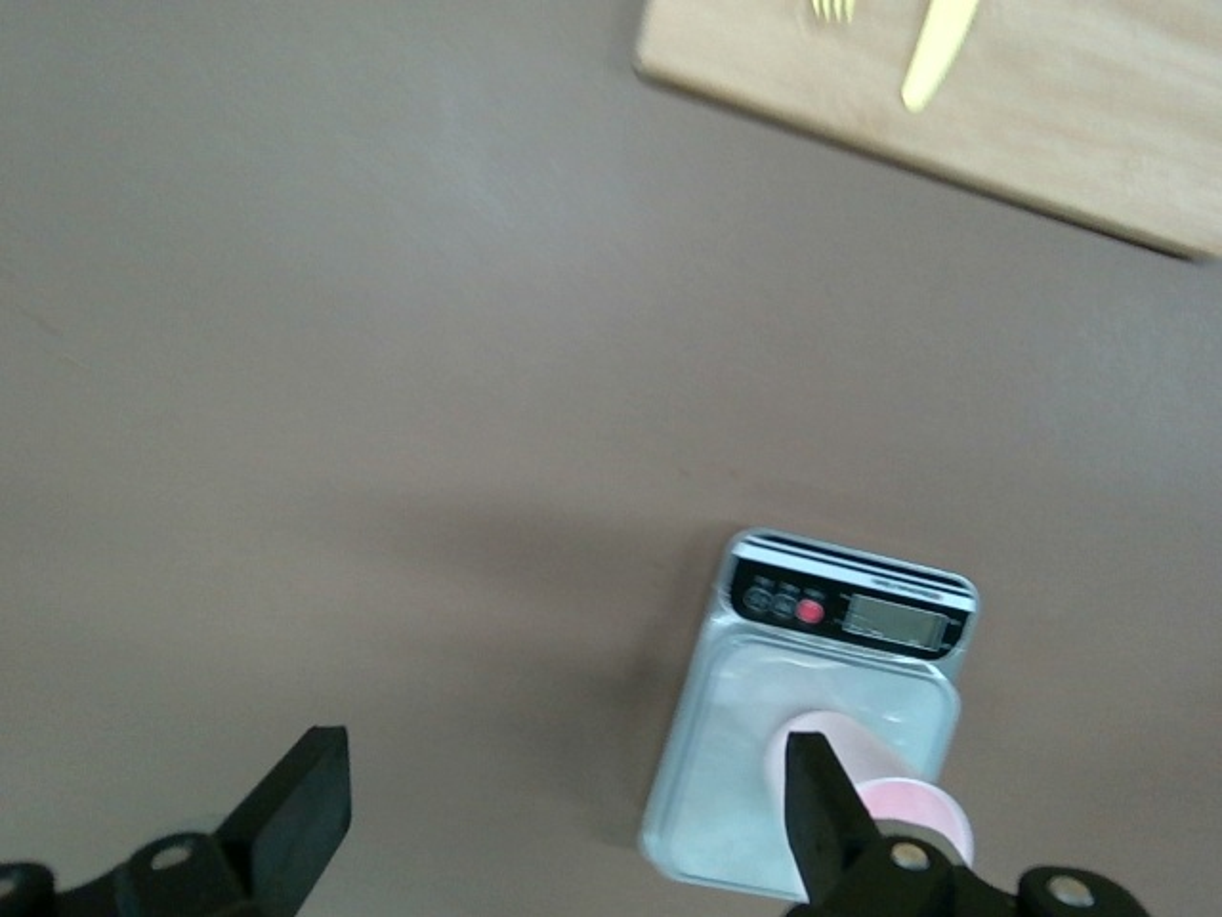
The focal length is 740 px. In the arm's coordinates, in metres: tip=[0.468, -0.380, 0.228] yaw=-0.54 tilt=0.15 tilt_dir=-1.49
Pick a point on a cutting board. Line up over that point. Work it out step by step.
Cutting board: pixel (1075, 109)
Going straight down, the gripper lands at: (558, 493)
Offset right in the image ≈ 0.266 m
Offset up in the image ≈ 0.188 m
Image right, in the arm's axes = (cos(yaw), sin(yaw)) = (cos(-0.54), sin(-0.54)) = (0.858, -0.514)
Image up, in the arm's axes = (-sin(yaw), cos(yaw)) = (0.514, 0.858)
Move = offset right × image right + offset up × image up = 0.266 × (0.858, -0.514) + 0.188 × (0.514, 0.858) = (0.325, 0.025) m
Goal = tip + move = (0.468, -0.380) + (0.325, 0.025) = (0.793, -0.355) m
Length of the move = √(0.325² + 0.025²) = 0.326 m
Already lined up (within 0.02 m)? 0.326 ≥ 0.02, so no
